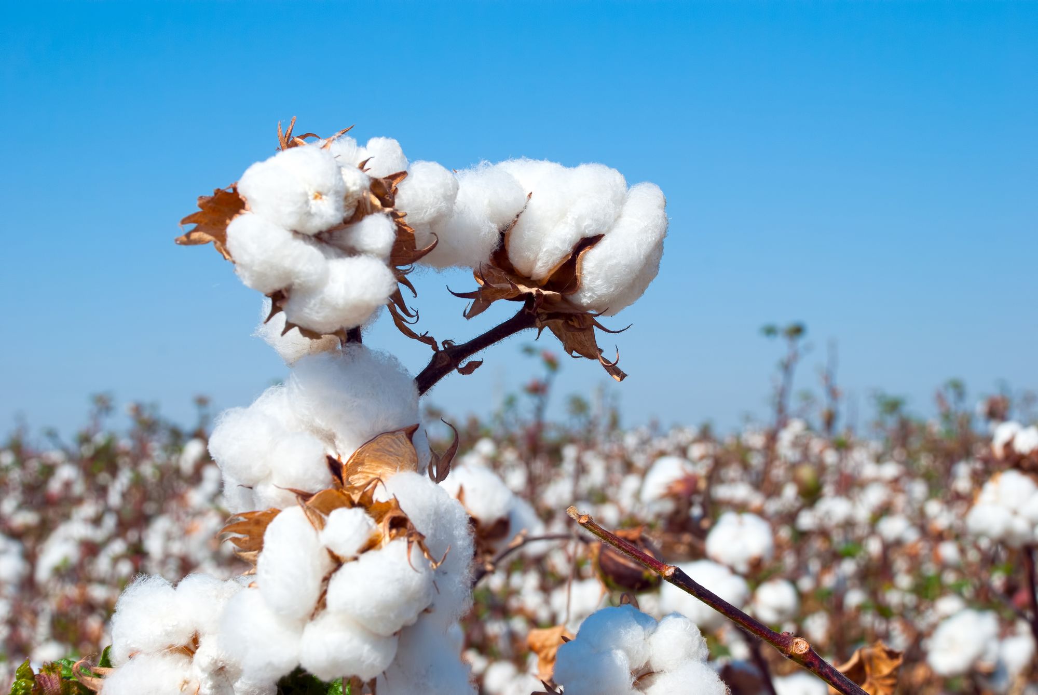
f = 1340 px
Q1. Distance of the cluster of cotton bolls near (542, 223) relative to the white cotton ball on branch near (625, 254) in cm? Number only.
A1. 2.6

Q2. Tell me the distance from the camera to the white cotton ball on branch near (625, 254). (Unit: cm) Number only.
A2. 39.0

